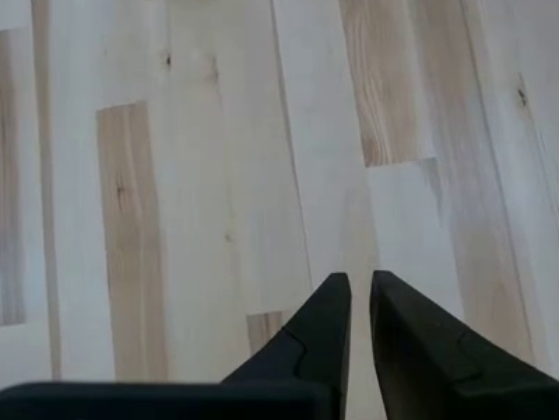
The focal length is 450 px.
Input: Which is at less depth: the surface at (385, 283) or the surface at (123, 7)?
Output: surface at (385, 283)
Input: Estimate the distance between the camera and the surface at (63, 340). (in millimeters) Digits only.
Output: 301
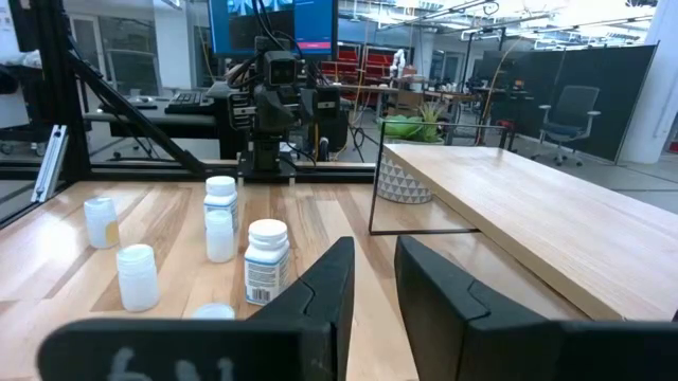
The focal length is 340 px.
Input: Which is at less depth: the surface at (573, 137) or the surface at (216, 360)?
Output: surface at (216, 360)
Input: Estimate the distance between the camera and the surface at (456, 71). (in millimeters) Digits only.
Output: 4554
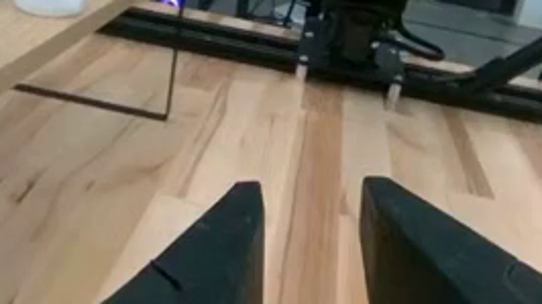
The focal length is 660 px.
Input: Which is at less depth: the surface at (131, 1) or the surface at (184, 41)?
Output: surface at (131, 1)
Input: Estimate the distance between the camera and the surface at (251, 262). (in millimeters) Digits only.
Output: 79
